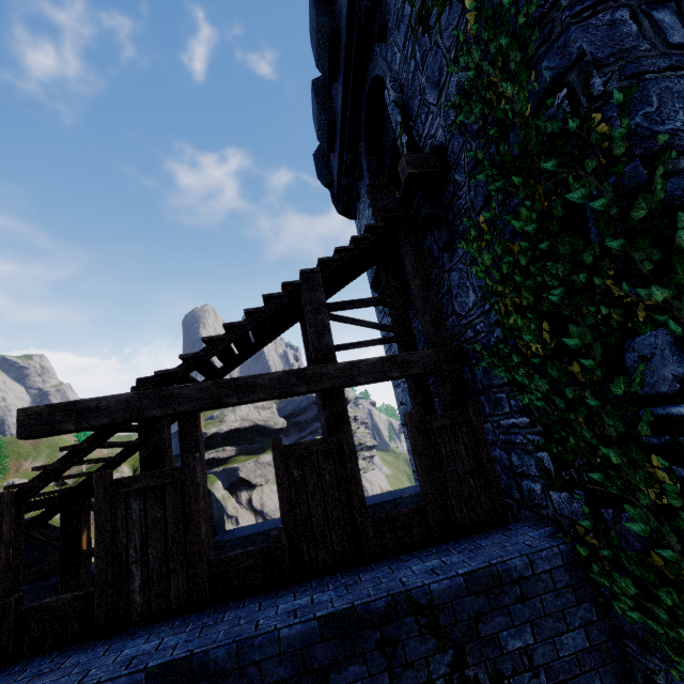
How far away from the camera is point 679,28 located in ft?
9.46

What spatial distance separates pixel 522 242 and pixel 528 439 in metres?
2.54

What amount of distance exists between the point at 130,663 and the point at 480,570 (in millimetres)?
3429

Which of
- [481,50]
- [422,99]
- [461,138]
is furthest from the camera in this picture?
[422,99]

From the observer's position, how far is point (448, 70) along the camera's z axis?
4.58 metres

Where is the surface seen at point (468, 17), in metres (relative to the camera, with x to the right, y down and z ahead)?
(1.52, -3.90, 4.11)

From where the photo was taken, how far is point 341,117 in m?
9.98

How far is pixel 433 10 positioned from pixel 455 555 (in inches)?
291

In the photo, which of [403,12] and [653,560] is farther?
[403,12]

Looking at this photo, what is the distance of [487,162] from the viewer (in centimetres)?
420

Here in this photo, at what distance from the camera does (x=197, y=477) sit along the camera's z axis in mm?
4207

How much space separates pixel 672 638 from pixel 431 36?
24.9ft

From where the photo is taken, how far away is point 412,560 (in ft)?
13.4

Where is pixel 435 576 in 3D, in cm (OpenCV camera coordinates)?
(98, 246, 358)

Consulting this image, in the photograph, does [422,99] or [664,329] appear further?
[422,99]

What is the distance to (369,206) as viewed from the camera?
9.86 metres

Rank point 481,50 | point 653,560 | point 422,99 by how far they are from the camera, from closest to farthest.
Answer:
1. point 653,560
2. point 481,50
3. point 422,99

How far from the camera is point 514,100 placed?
11.9 ft

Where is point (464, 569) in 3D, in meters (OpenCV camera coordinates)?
(1.30, 2.40, 3.62)

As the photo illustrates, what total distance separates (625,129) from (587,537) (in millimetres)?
3807

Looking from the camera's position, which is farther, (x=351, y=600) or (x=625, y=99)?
(x=351, y=600)

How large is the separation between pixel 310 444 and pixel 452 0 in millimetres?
6122

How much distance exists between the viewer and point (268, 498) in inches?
2810
